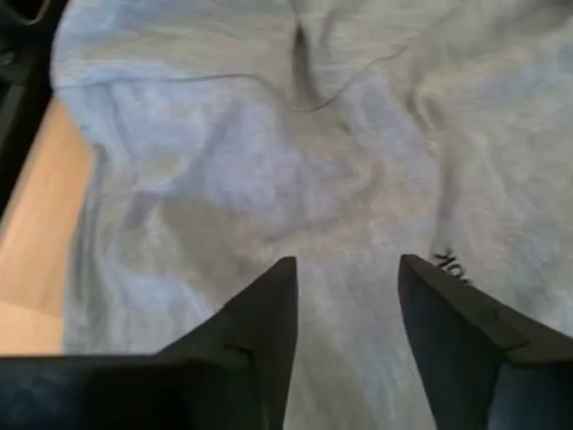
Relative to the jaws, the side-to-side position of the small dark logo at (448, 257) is 42 millimetres right.
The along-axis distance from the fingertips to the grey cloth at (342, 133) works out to 59 millimetres.
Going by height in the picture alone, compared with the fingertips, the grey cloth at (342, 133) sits higher.
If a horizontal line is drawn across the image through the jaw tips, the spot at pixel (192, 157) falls above it.
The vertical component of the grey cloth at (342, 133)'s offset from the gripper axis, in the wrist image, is 33 millimetres up.
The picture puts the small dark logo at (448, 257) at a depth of 149 millimetres.
